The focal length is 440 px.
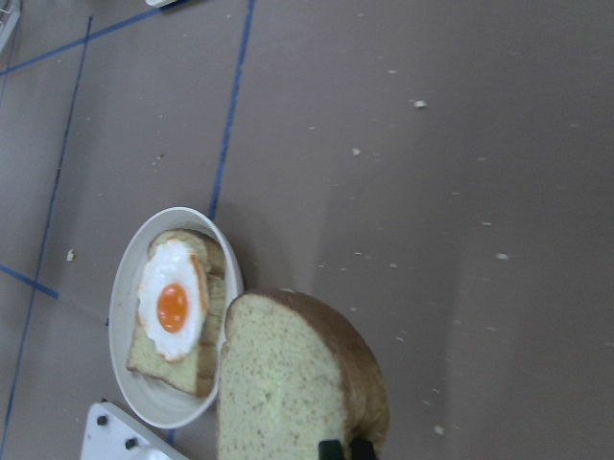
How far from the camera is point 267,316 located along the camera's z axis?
0.584ft

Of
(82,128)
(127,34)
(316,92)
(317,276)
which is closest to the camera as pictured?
(317,276)

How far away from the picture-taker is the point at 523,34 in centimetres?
26.8

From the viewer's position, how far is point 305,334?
0.162 m

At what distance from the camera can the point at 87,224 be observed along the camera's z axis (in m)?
0.599

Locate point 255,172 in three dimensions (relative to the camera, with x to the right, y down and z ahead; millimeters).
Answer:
(-48, -50, 401)

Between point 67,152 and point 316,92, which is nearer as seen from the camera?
point 316,92

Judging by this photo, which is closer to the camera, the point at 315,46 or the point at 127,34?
the point at 315,46

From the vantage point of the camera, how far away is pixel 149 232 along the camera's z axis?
0.451 metres

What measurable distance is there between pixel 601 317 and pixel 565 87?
127mm

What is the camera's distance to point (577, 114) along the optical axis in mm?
243

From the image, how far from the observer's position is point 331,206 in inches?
13.39

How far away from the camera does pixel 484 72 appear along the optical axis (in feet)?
0.917

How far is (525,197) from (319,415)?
177mm

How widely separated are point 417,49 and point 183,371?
31.3 cm

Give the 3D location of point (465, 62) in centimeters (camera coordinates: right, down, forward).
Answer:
(10.3, -10.8, 28.9)

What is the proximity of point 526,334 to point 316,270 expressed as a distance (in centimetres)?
15.1

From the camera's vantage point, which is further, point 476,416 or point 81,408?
point 81,408

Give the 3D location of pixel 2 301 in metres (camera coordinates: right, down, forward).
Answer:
(-0.528, 0.126, 0.764)

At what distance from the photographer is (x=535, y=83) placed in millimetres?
259

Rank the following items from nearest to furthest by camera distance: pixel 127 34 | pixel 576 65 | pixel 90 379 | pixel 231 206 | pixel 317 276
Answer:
pixel 576 65, pixel 317 276, pixel 231 206, pixel 90 379, pixel 127 34

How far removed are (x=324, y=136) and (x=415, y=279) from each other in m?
0.139

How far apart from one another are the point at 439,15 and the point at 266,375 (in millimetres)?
267
